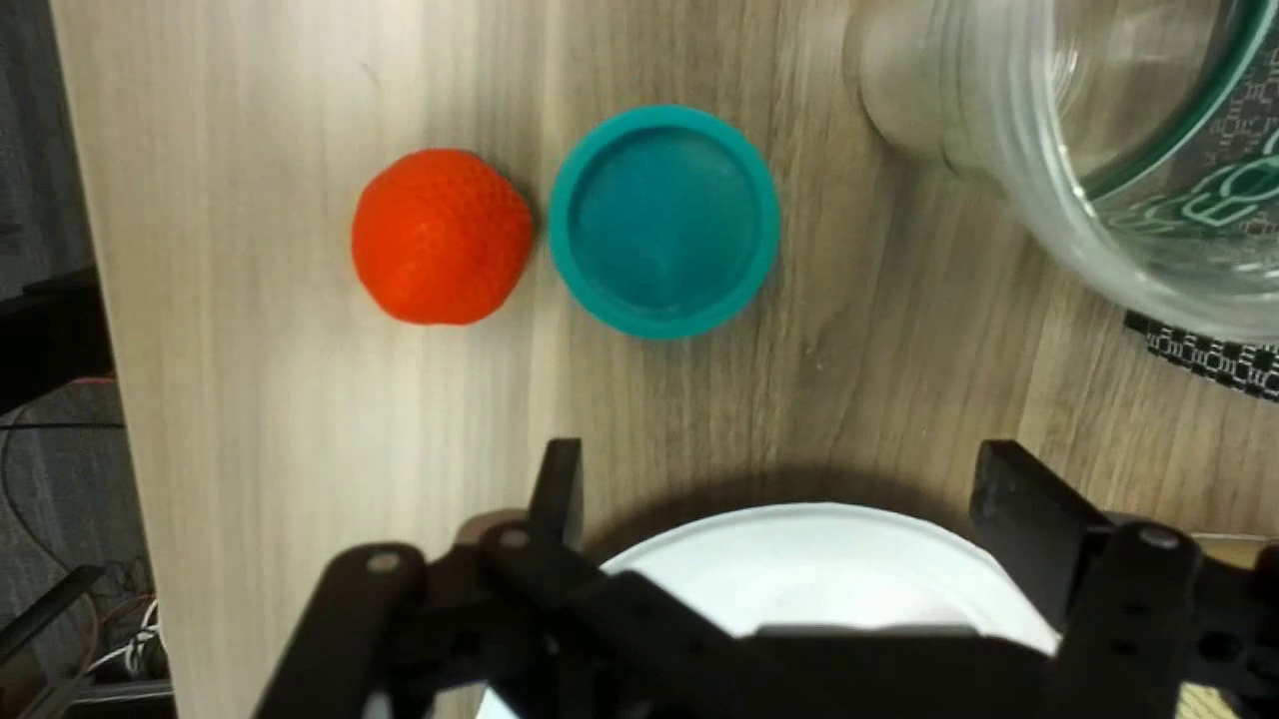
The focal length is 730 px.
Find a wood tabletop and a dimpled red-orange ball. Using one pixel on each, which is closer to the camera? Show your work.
Wood tabletop: pixel (280, 420), depth ≈ 22.4 cm
Dimpled red-orange ball: pixel (442, 237), depth ≈ 16.6 cm
Compare the depths: 16.6 < 22.4
Closer: dimpled red-orange ball
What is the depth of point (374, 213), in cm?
17.2
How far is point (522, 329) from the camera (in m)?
0.221
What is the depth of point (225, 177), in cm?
20.1
